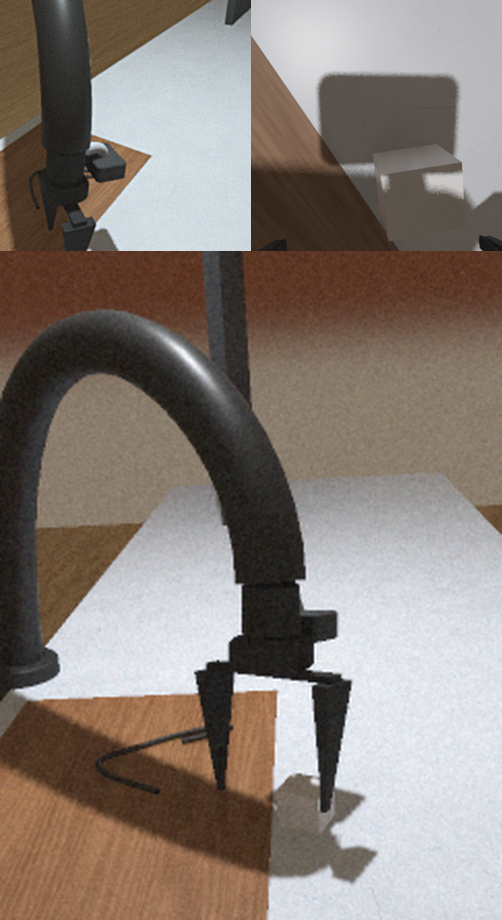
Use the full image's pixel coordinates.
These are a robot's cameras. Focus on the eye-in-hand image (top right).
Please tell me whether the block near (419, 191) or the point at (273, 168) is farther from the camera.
the point at (273, 168)
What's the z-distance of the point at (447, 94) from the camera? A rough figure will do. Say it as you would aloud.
one hundred thirty-five millimetres
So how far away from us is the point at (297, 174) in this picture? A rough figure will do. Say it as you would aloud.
one hundred thirty-one millimetres
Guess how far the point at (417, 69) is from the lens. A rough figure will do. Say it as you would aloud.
one hundred thirty millimetres
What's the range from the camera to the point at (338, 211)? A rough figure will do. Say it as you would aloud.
one hundred thirty-eight millimetres
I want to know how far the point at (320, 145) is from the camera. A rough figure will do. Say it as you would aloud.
one hundred thirty millimetres
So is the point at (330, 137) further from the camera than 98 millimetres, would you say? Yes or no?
yes
